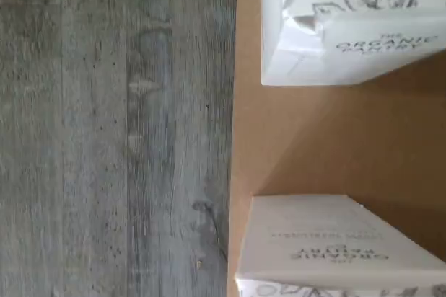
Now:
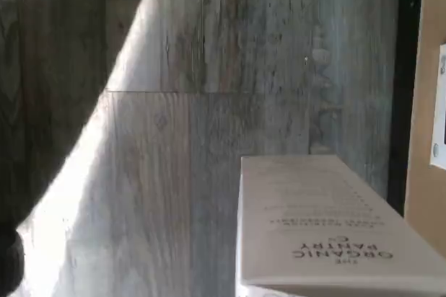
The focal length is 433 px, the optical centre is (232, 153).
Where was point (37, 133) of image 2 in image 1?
out of view
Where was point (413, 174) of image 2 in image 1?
[241, 99]
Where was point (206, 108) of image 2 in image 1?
out of view
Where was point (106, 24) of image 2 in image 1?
out of view
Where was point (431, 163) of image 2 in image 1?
[263, 81]
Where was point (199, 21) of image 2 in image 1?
out of view
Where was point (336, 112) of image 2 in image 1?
[164, 33]
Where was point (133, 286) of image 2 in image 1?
out of view
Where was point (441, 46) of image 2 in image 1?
out of view
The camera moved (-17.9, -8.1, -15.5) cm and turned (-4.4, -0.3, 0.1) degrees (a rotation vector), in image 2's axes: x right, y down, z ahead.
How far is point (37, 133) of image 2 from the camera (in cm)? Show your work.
In image 1: out of view, so can't triangulate
Estimated depth ≈ 52.2 cm
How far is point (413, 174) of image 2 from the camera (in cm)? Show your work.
In image 1: (241, 99)
Lens distortion: small
Corrected for the turn = (241, 99) rotated by (4.4, 0.3, -0.1) degrees = (243, 65)
Disparity in x = 243 − 413 = -170 px
Pixels from centre = 243 − 232 = 11 px
Depth = (focal length × move right − pixels from centre × move ahead) / disparity = (433 × (-17.9) − 11 × (-15.5)) / (-170) = (-7750.7 − (-170.5)) / (-170) = -7580.2 / (-170) = 44.6 cm
